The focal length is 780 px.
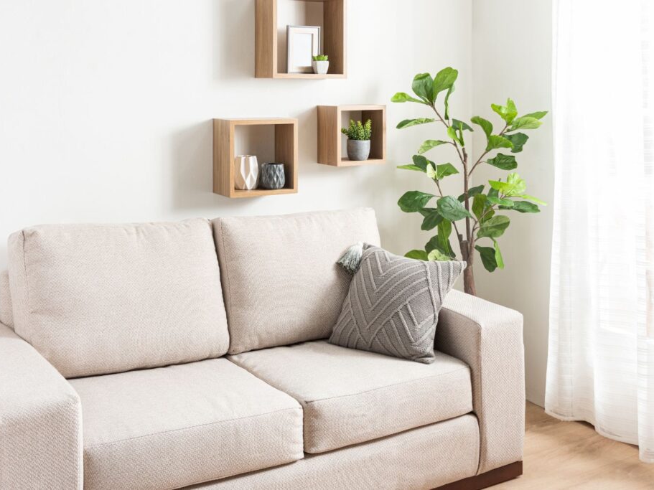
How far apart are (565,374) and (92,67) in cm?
225

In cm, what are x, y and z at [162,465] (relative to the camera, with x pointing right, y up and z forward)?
(-44, -59, 210)

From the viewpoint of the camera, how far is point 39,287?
8.13ft

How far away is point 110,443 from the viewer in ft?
6.71

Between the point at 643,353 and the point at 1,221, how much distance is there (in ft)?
7.80

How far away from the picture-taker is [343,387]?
2.44 metres

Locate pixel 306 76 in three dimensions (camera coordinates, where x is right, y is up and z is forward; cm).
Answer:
(-8, 69, 319)

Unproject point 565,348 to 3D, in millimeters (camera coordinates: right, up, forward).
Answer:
(996, -432, 3250)

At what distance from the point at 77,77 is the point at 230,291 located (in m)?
0.96

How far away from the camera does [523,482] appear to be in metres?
2.82

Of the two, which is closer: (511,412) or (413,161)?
(511,412)

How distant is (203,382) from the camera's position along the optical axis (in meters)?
2.48

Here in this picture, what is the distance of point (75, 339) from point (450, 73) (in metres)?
1.84

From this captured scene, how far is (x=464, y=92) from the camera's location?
12.4 ft

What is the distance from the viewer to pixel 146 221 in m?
3.06

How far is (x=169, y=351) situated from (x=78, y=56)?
1.13 m

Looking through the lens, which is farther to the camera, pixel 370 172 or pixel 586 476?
pixel 370 172

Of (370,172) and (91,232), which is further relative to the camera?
(370,172)

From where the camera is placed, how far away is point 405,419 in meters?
2.51

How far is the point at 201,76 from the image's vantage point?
3.09m

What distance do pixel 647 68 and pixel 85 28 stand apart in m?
2.05
